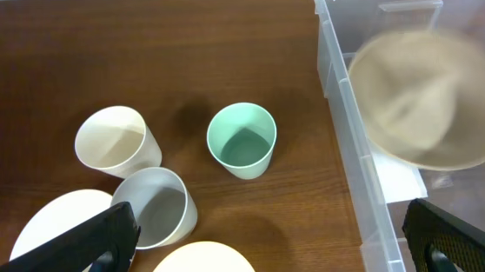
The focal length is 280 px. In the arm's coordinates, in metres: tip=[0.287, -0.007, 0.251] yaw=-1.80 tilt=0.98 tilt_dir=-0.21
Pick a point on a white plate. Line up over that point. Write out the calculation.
White plate: at (204, 255)
Spot straight below the gripper: (276, 260)
Error right in the picture ≈ -0.078 m
Error up in the picture ≈ 0.002 m
Picture right, in the arm's axes = (cos(yaw), sin(yaw)) = (cos(-1.80), sin(-1.80)) = (-0.227, -0.974)
Picture up, in the arm's axes = (-sin(yaw), cos(yaw)) = (0.974, -0.227)
Move = error right × picture right + error up × picture up = -0.078 × (-0.227, -0.974) + 0.002 × (0.974, -0.227) = (0.020, 0.076) m
New position = tip + move = (0.287, -0.007) + (0.020, 0.076) = (0.307, 0.069) m
Distance to move = √(0.020² + 0.076²) = 0.079 m
Lined up before moving (within 0.02 m)? 0.079 ≥ 0.02, so no
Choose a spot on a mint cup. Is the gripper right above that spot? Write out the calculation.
Mint cup: at (242, 128)
Spot straight below the gripper: (276, 260)
Error right in the picture ≈ -0.045 m
Error up in the picture ≈ 0.153 m
Picture right, in the arm's axes = (cos(yaw), sin(yaw)) = (cos(-1.80), sin(-1.80)) = (-0.227, -0.974)
Picture up, in the arm's axes = (-sin(yaw), cos(yaw)) = (0.974, -0.227)
Move = error right × picture right + error up × picture up = -0.045 × (-0.227, -0.974) + 0.153 × (0.974, -0.227) = (0.159, 0.009) m
New position = tip + move = (0.287, -0.007) + (0.159, 0.009) = (0.446, 0.002) m
Distance to move = √(0.159² + 0.009²) = 0.159 m
Lined up (within 0.02 m)? 0.159 ≥ 0.02, so no
